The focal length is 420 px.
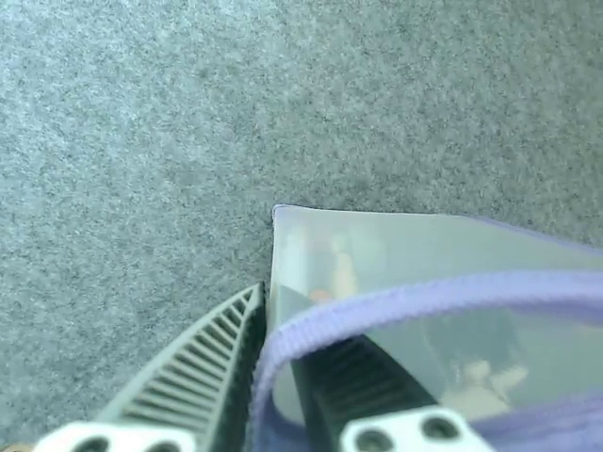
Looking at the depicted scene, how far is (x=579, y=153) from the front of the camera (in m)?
0.352

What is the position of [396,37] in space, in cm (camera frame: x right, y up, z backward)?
(7.1, 13.9, -31.5)

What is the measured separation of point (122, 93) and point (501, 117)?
277 mm

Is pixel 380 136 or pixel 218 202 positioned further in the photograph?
pixel 380 136

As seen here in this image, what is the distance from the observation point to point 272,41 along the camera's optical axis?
0.291 meters

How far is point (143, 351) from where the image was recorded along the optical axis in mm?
262

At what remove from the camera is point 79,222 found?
10.08 inches

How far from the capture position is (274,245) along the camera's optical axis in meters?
0.278

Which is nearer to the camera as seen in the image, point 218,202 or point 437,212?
point 218,202

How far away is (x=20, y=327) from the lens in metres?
0.245

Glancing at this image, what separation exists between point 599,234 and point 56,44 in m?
0.424

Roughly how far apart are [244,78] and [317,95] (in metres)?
0.052

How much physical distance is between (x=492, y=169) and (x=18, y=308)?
1.100ft

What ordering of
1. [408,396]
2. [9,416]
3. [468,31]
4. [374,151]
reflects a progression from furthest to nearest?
[468,31] → [374,151] → [9,416] → [408,396]

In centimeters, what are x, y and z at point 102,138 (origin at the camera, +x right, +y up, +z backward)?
(-12.1, 5.3, -26.1)

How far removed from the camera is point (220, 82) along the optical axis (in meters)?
0.281

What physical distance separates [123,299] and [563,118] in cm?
36.1

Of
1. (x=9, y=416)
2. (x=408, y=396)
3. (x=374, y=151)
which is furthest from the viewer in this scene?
(x=374, y=151)

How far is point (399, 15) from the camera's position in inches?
12.45

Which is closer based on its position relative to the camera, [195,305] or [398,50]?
[195,305]

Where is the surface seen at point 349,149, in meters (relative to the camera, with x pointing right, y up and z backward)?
(0.035, 0.054, -0.301)

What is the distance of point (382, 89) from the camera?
310mm

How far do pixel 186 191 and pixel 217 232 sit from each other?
3.2 centimetres
